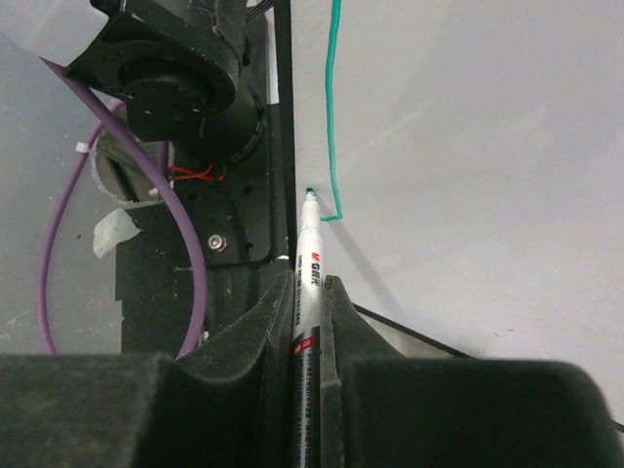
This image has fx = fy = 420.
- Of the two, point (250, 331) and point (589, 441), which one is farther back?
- Comparing point (250, 331) with point (589, 441), the object at greater depth is point (250, 331).
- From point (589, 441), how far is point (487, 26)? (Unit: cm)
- The distance from point (589, 441) to point (487, 26) is 10.7 centimeters.
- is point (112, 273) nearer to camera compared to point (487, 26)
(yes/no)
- no
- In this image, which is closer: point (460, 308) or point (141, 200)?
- Of point (460, 308) and point (141, 200), the one in front from the camera's view is point (460, 308).
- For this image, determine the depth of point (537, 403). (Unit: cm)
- In camera coordinates, point (537, 403) has a depth of 3.2 centimeters.
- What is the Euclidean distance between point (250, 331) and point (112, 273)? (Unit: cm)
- Between point (250, 331) and point (112, 273), the distance is 24.3 centimeters.
